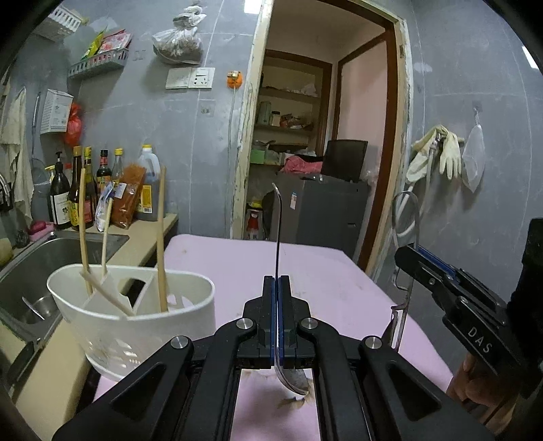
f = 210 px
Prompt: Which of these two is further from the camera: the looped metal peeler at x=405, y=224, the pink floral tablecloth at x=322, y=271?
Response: The looped metal peeler.

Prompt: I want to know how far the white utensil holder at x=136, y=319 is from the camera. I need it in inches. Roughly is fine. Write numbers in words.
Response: Five inches.

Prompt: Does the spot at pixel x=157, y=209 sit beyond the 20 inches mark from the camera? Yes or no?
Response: Yes.

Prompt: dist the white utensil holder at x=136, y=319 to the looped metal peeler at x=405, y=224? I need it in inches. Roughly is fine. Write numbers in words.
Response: Forty-two inches.

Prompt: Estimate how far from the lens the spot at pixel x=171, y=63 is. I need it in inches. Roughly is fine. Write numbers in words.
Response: Twenty inches.

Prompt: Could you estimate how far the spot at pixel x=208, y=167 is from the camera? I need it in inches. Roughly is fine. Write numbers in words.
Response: Twenty-seven inches.

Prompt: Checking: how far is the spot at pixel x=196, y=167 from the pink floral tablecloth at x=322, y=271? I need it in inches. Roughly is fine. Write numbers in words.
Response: Twenty-one inches.

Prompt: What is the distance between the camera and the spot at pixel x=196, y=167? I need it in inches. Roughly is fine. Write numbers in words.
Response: Twenty-six inches.

